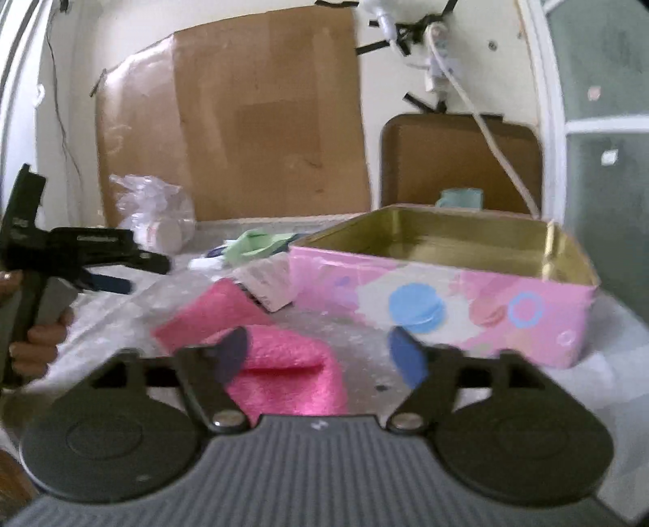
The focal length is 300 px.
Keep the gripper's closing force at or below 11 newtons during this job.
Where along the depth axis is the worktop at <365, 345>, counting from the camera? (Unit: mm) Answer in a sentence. It's 243 millimeters away.
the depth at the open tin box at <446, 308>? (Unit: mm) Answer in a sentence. That's 212 millimeters.
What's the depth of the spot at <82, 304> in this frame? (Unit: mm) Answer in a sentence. Its depth is about 343 millimeters.
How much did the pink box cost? I can't tell from the photo.
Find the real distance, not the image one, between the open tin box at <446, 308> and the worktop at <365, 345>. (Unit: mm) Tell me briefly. Close to 75 millimeters.
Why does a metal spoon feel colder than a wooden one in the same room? Metal conducts heat away from your hand faster than wood does.
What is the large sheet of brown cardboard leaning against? The pale wall.
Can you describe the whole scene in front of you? I see a cluttered surface with a pink cloth and an open pink box with a gold-coloured inside. Behind them, brown cardboard and a brown tray-like panel lean against a pale wall with cables and a plug. A hand is holding a black gripper-like device on the left, and my own dark gripper is in the foreground.
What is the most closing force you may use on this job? 11 newtons.
